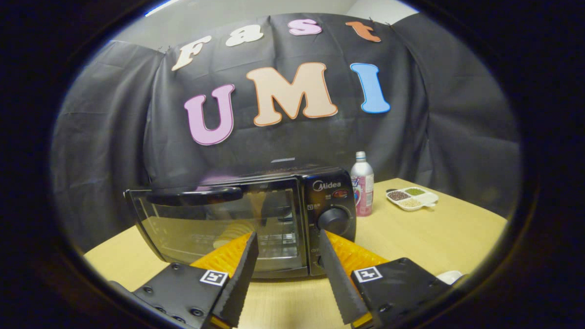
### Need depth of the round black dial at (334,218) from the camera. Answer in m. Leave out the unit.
0.150

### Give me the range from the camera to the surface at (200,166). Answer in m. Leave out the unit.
0.693

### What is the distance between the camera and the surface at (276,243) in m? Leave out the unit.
0.173

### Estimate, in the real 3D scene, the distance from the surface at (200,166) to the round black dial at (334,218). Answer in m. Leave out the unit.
0.736

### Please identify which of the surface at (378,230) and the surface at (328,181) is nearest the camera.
surface at (328,181)

